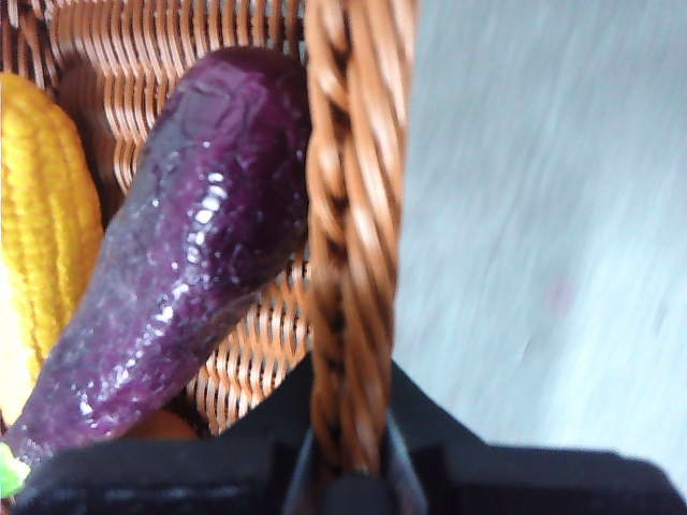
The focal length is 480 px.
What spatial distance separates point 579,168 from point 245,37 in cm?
13.3

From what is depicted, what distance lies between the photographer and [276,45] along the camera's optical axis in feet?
0.496

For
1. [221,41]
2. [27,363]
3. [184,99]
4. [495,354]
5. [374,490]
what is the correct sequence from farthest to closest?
[495,354]
[27,363]
[221,41]
[184,99]
[374,490]

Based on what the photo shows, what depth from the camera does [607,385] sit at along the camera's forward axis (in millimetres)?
201

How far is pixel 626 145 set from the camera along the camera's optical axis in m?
0.185

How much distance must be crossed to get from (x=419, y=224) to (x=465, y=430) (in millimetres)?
137

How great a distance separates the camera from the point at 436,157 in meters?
0.208

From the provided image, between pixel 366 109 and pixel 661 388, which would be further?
pixel 661 388

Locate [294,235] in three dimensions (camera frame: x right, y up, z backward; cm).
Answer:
(-1.6, 0.6, -13.1)

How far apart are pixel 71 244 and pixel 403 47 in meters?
0.159

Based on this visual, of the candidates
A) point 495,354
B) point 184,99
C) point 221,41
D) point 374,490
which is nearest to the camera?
point 374,490

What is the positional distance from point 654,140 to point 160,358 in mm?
187

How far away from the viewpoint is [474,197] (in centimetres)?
20.6

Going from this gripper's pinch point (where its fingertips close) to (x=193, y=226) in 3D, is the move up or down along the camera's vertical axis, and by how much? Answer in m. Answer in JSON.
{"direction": "up", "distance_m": 0.033}

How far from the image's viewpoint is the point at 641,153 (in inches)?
7.22

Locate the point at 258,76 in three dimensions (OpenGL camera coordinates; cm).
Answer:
(-2.3, 4.3, -11.7)

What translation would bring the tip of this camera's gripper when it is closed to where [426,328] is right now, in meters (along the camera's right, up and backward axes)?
(0.035, -0.008, -0.089)

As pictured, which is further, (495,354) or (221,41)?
(495,354)

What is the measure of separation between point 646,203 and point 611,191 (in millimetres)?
13

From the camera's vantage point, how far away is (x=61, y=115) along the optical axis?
0.593 feet

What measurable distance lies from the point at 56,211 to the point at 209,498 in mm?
159

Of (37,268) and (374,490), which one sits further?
(37,268)

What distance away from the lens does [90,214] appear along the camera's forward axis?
18.6 centimetres

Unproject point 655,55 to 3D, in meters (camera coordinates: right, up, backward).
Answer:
(0.110, 0.073, -0.176)

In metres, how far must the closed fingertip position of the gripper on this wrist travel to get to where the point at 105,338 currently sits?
0.071

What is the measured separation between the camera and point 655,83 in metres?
0.178

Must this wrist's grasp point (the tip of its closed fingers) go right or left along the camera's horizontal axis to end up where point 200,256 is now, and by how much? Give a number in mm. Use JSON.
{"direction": "left", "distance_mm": 38}
